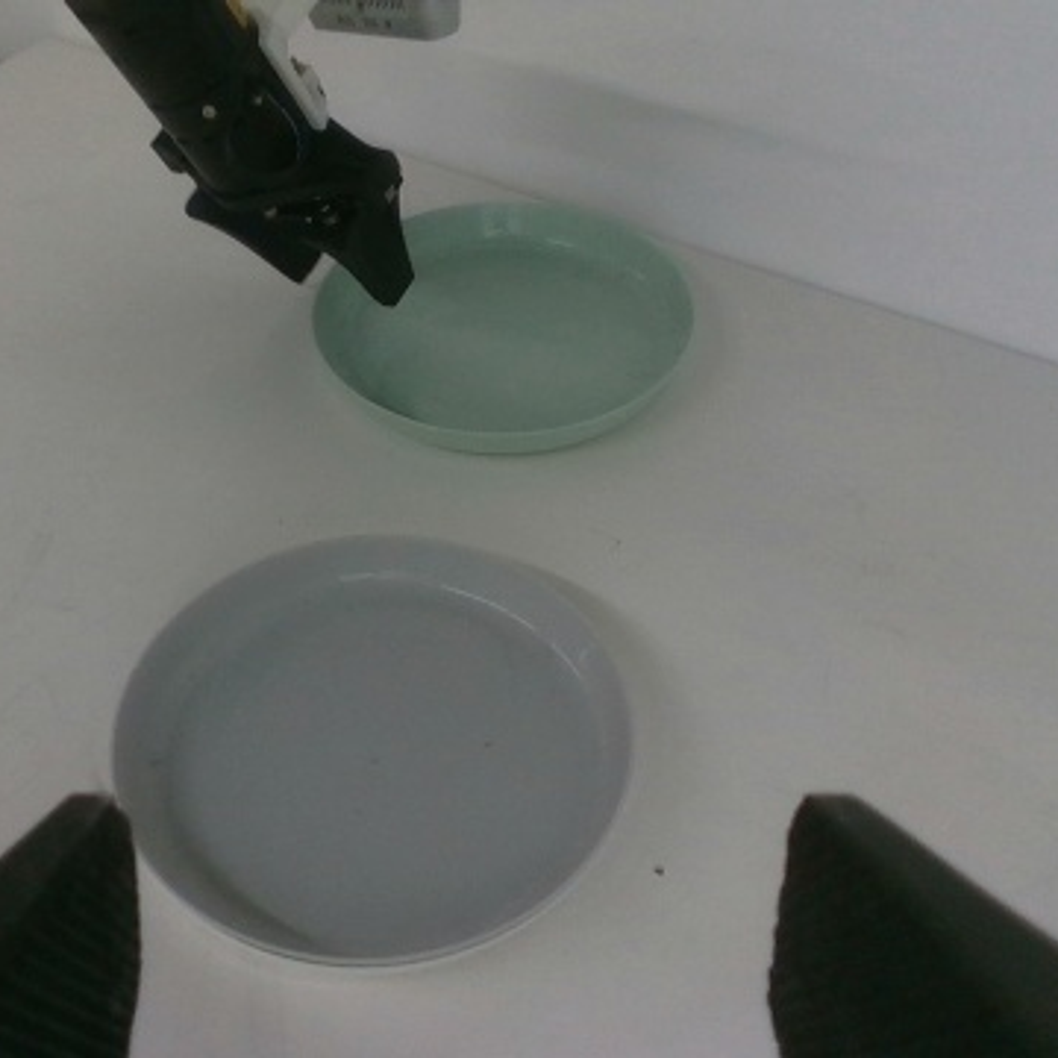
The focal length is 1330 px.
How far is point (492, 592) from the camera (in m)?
0.529
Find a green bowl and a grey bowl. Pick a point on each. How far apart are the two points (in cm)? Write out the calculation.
Green bowl: pixel (524, 327), depth: about 64.1 cm
Grey bowl: pixel (377, 747), depth: about 48.8 cm
Offset across the image: about 19.0 cm
Depth offset = 64.1 - 48.8 = 15.3 cm
Total distance = sqrt(offset across the image^2 + depth offset^2) = sqrt(19.0^2 + 15.3^2) = 24.4 cm
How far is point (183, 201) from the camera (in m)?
0.740
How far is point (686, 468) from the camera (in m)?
0.588
